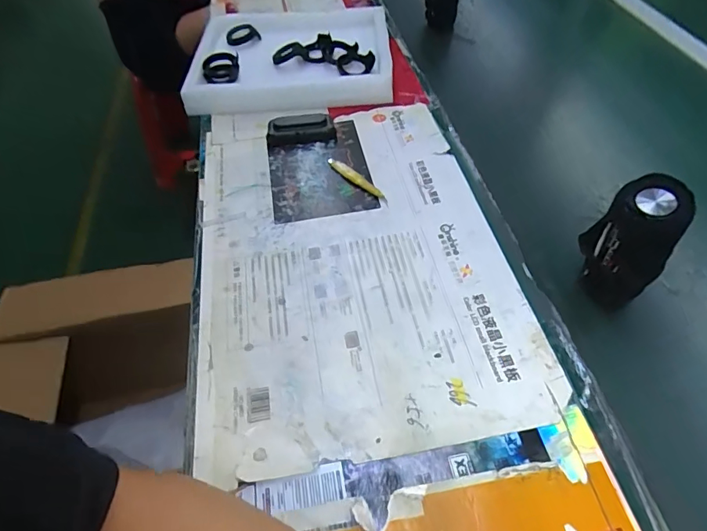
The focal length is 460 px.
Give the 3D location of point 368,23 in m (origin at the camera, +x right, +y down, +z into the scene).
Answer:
(0.033, -0.512, 0.969)

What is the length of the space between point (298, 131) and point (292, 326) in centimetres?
34.9

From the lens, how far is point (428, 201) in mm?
632

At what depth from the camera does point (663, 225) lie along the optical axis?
42.7 cm

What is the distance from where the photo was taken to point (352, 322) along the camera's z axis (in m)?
0.510

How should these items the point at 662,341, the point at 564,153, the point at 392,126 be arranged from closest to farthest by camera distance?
the point at 662,341
the point at 392,126
the point at 564,153

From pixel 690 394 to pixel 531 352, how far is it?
0.158 meters

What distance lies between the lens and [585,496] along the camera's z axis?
0.386 metres

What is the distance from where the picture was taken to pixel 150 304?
1075 millimetres

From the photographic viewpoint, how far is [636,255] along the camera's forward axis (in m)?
0.457

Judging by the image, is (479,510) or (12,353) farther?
(12,353)

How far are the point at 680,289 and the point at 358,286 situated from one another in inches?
14.51

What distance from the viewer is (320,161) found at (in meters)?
0.704

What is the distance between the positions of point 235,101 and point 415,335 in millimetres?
527

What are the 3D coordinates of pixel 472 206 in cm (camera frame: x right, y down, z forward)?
(15.7, -7.8, 60.4)

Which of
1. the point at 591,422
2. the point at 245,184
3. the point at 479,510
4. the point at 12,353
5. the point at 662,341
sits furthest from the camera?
the point at 12,353

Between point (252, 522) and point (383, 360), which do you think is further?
point (383, 360)

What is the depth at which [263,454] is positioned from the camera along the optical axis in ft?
1.390

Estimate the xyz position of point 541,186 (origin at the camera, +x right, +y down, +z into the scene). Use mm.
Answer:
(504, -213, 1228)

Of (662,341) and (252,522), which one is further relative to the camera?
(662,341)

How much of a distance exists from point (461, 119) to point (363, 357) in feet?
2.646

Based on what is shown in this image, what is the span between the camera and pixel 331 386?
18.24 inches

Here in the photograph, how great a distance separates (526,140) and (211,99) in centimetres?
83.8
